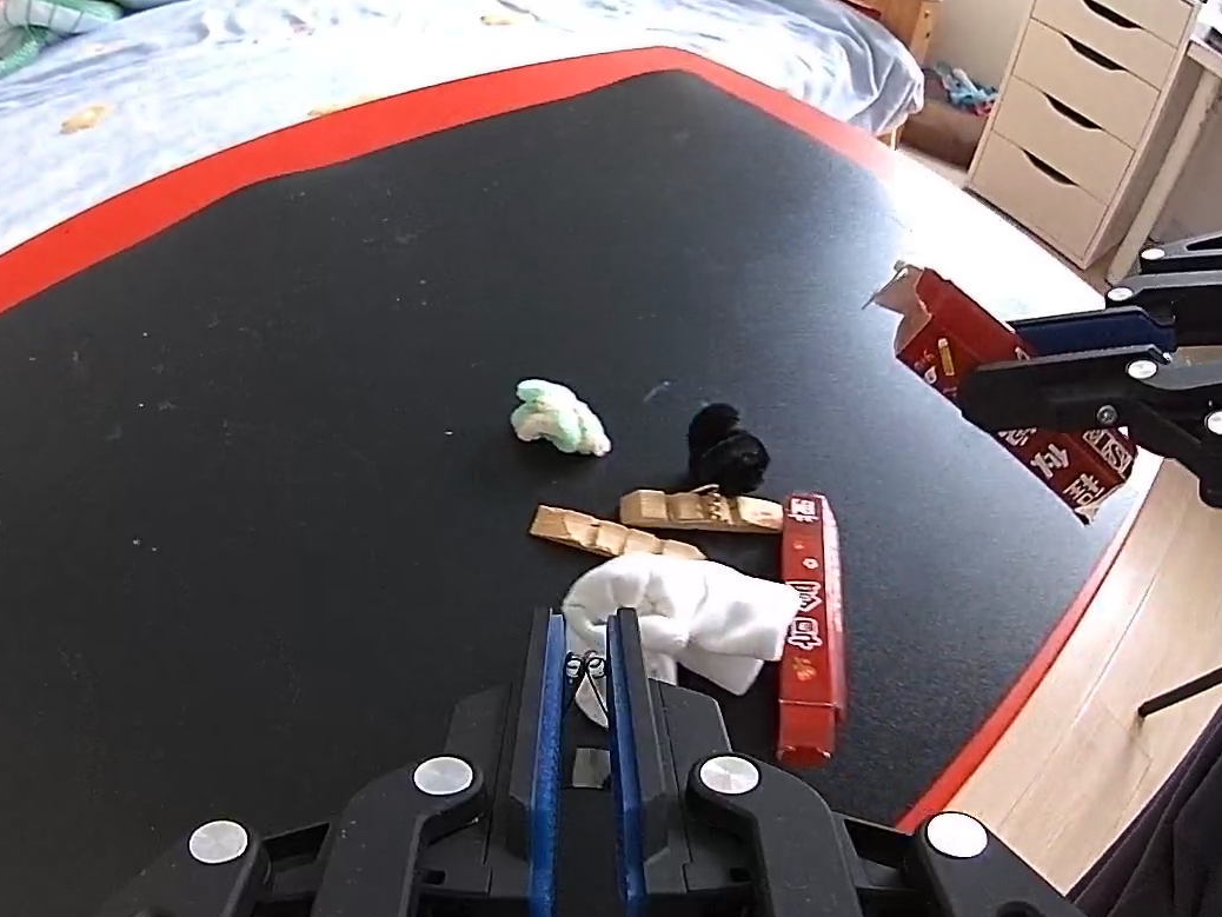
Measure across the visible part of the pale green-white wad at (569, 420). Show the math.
Real span ≈ 3.4 cm
Edge pixels: (517, 405), (606, 432)
Span in the image = sqrt((606 - 517)^2 + (432 - 405)^2) = 93 px
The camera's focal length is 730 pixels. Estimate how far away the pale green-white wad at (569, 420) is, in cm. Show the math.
Depth = focal length * real span / span in the image = 730 * 3.4 / 93 = 26.7 cm
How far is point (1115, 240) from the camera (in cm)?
122.7
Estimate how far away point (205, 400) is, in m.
0.276
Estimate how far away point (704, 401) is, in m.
0.291
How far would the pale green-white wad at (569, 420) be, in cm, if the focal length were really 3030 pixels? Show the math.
Depth = focal length * real span / span in the image = 3030 * 3.4 / 93 = 110.8 cm
